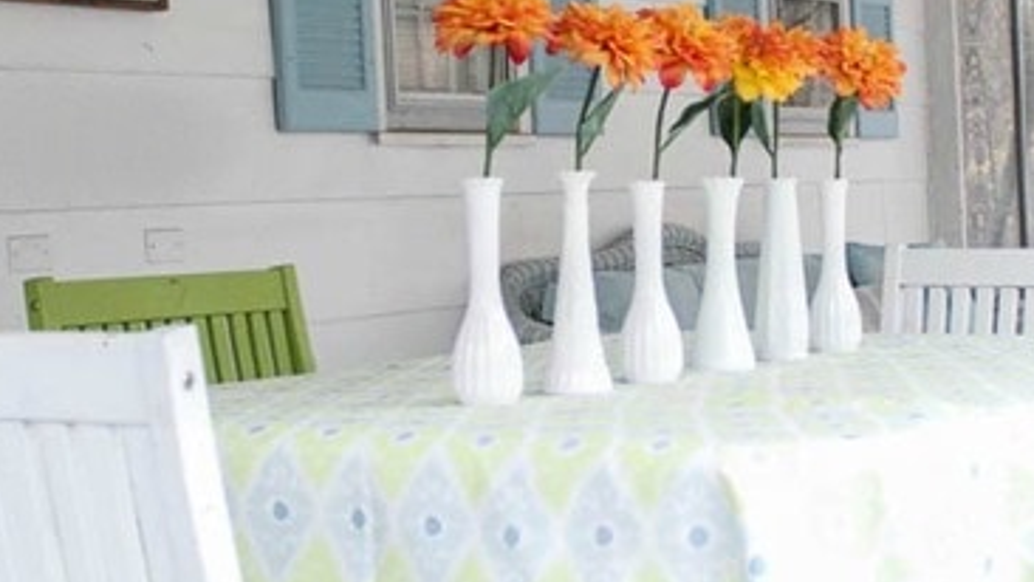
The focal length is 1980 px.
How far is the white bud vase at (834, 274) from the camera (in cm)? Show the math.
Endpoints: (837, 176), (837, 354)
Real size ≈ 24.4 cm
Size in pixels = 354 - 176 = 178 px
Distance = focal length * real size / size in pixels = 1980 * 24.4 / 178 = 271.4 cm
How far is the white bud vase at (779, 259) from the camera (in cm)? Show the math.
Endpoints: (782, 176), (781, 364)
Real size ≈ 25.2 cm
Size in pixels = sqrt((782 - 781)^2 + (364 - 176)^2) = 188 px
Distance = focal length * real size / size in pixels = 1980 * 25.2 / 188 = 265.4 cm
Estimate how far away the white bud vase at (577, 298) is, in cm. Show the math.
Endpoints: (579, 170), (579, 398)
Real size ≈ 25.8 cm
Size in pixels = 398 - 170 = 228 px
Distance = focal length * real size / size in pixels = 1980 * 25.8 / 228 = 224.1 cm
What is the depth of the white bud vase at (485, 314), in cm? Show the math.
Endpoints: (487, 176), (487, 406)
Real size ≈ 25.0 cm
Size in pixels = 406 - 176 = 230 px
Distance = focal length * real size / size in pixels = 1980 * 25.0 / 230 = 215.2 cm
